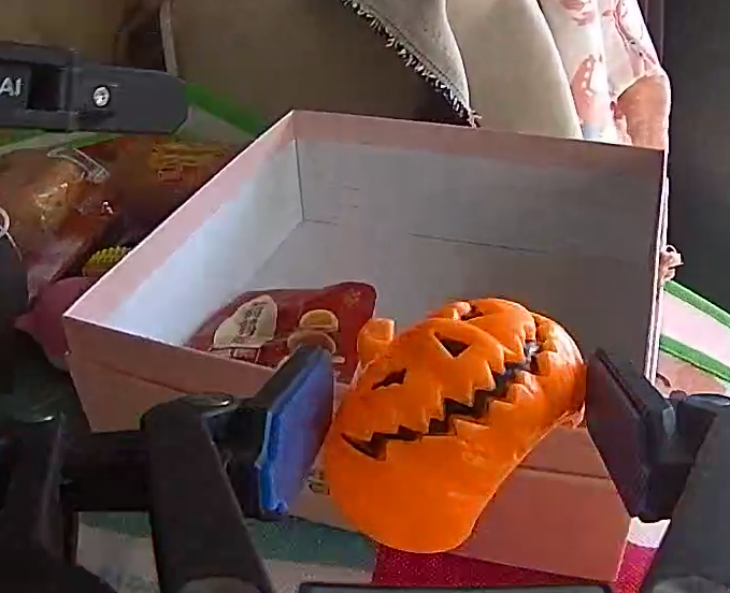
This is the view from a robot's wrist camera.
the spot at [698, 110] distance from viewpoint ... 102cm.
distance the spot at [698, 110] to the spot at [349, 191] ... 78cm.
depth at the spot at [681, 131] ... 104cm.
